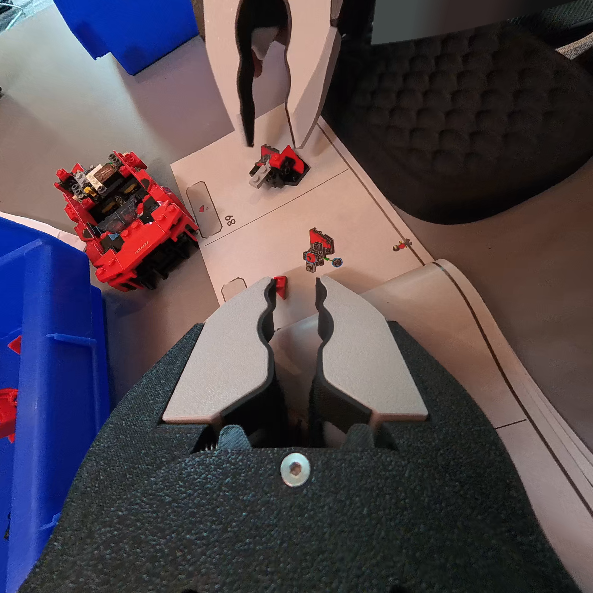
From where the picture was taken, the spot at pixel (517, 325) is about 12.3 cm away.
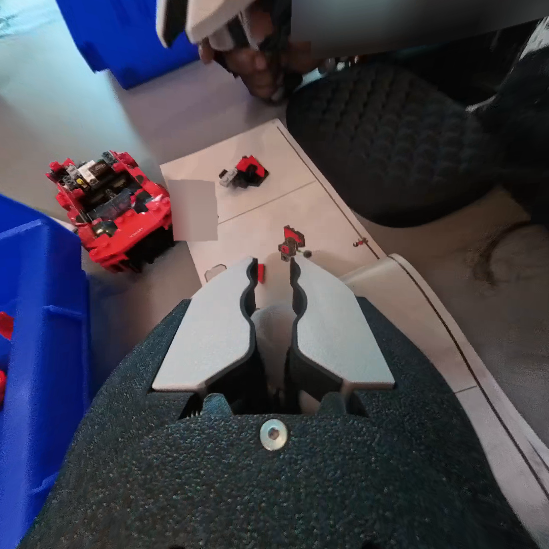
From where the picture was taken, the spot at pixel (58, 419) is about 10.5 cm away.
